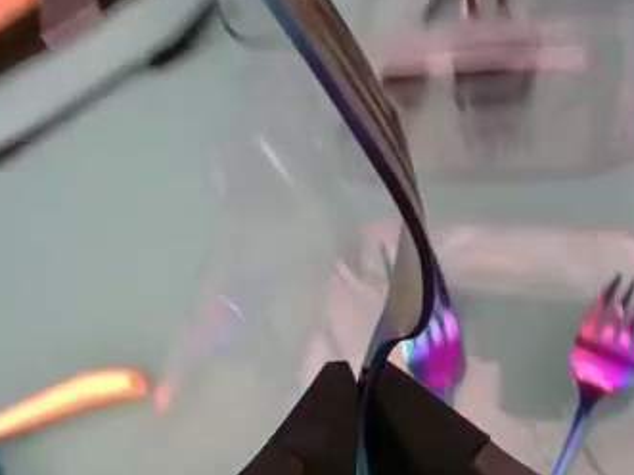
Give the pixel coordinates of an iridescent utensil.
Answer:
(353, 110)

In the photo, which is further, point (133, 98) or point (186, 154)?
point (133, 98)

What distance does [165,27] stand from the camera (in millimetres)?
443

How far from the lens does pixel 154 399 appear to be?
30.2cm

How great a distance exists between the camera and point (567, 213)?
0.884ft

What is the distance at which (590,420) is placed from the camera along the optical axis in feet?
0.745

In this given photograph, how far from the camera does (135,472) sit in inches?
11.27

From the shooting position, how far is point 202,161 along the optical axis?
36.8 cm

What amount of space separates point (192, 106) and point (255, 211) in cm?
10.1

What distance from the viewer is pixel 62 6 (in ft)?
1.552

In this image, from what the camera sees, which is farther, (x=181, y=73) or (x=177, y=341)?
(x=181, y=73)

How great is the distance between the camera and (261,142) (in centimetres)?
35.7

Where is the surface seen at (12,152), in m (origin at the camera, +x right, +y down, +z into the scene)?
(-0.221, -0.062, 0.446)

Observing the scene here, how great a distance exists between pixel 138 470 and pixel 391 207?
0.573ft

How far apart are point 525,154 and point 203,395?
188mm

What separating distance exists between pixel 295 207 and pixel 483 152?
0.318 ft

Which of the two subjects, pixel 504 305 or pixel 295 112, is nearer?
pixel 504 305

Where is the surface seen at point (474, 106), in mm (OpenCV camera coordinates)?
(77, -64, 313)
